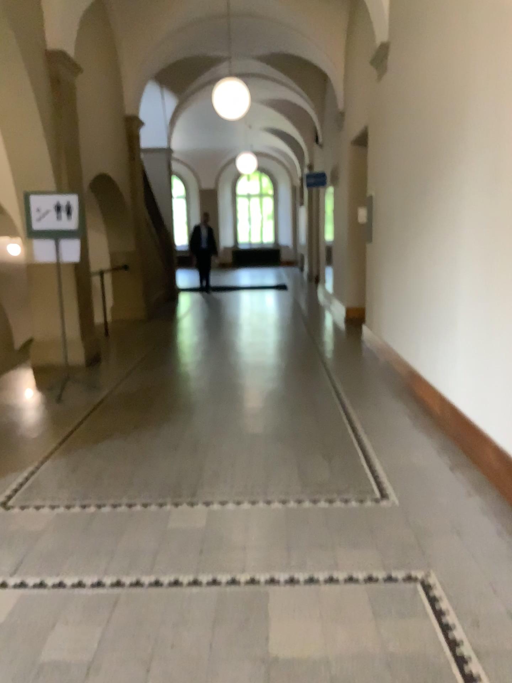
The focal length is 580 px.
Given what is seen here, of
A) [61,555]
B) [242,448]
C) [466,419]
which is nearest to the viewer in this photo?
[61,555]

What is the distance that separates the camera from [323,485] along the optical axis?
3.42m

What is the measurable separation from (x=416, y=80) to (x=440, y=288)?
5.93 ft

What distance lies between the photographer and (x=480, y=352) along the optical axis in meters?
3.52

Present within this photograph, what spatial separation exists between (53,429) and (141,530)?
6.11ft

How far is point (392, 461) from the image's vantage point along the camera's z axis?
3777mm

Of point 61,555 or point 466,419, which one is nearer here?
point 61,555

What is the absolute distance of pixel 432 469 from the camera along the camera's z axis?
3.64m

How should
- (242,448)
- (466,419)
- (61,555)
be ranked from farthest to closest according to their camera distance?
(242,448) → (466,419) → (61,555)

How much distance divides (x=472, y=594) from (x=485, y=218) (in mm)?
2047

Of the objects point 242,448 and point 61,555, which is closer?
point 61,555

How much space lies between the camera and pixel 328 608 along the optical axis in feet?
7.48

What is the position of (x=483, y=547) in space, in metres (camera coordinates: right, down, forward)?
(1.07, 1.00, 2.73)

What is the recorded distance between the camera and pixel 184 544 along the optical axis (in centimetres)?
277

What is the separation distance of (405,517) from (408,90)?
364 cm

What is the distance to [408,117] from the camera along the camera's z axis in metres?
4.96

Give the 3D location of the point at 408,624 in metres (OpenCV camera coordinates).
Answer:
(0.58, 1.09, 2.18)

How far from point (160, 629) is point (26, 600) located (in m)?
0.60

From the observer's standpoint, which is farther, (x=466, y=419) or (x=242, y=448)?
(x=242, y=448)

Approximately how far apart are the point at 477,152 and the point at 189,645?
3015 millimetres

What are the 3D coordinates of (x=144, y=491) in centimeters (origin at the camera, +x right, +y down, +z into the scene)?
(-65, 91, 337)

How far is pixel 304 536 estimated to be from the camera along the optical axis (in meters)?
2.83

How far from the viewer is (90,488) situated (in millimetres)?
3424
